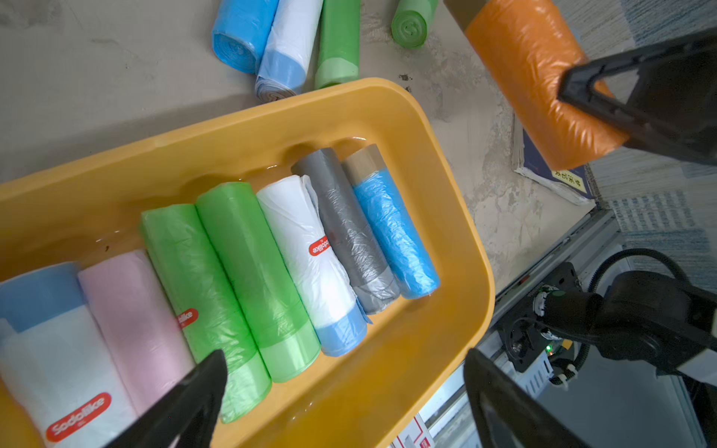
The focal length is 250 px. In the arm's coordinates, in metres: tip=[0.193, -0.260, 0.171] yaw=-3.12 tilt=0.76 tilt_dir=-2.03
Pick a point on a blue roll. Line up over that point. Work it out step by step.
Blue roll: at (245, 17)
Going straight down, the gripper lands at: (288, 311)
Offset right in the image ≈ -0.046 m
Offset up in the image ≈ 0.239 m
Image right, in the arm's axes = (cos(yaw), sin(yaw)) = (cos(-3.12), sin(-3.12)) = (-1.000, -0.022)
Image up, in the arm's axes = (-sin(yaw), cos(yaw)) = (0.022, -1.000)
Move = offset right * image right + offset up * image up = -0.046 * (-1.000, -0.022) + 0.239 * (0.022, -1.000) = (0.051, -0.238) m
Goal = tip + move = (0.193, -0.260) + (0.051, -0.238) = (0.244, -0.498) m
Distance to move = sqrt(0.051^2 + (-0.238)^2) = 0.243 m
Already lined up (within 0.02 m)? 0.243 >= 0.02, so no
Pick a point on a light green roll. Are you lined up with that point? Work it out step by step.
Light green roll: at (337, 70)
Going straight down, the gripper lands at: (288, 311)
Offset right in the image ≈ 0.042 m
Offset up in the image ≈ 0.216 m
Image right, in the arm's axes = (cos(yaw), sin(yaw)) = (cos(-3.12), sin(-3.12)) = (-1.000, -0.022)
Image up, in the arm's axes = (-sin(yaw), cos(yaw)) = (0.022, -1.000)
Move = offset right * image right + offset up * image up = 0.042 * (-1.000, -0.022) + 0.216 * (0.022, -1.000) = (-0.037, -0.217) m
Goal = tip + move = (0.193, -0.260) + (-0.037, -0.217) = (0.156, -0.477) m
Distance to move = sqrt((-0.037)^2 + (-0.217)^2) = 0.220 m
Lined up (within 0.02 m)? 0.220 >= 0.02, so no
